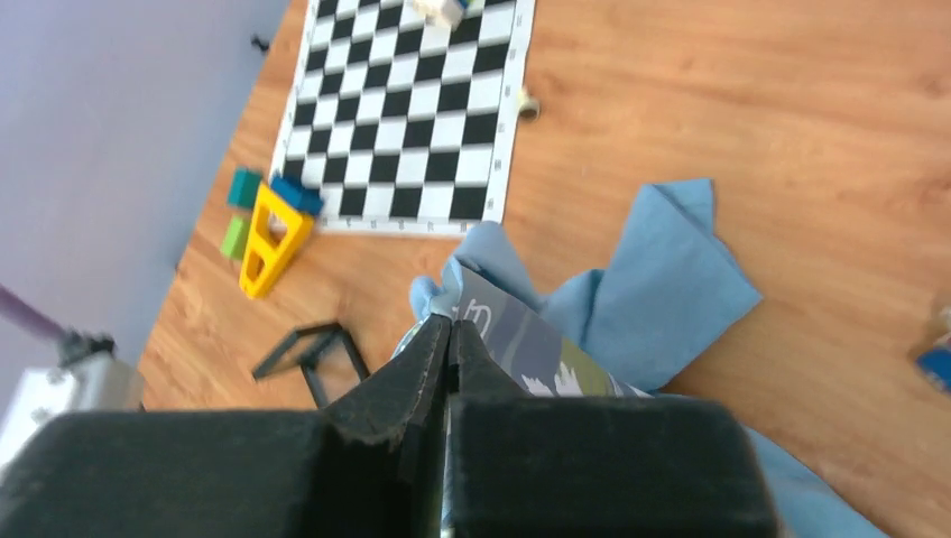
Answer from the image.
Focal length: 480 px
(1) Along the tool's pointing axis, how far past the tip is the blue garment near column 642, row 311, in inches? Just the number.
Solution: 4.5
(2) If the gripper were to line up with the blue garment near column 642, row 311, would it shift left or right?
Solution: right
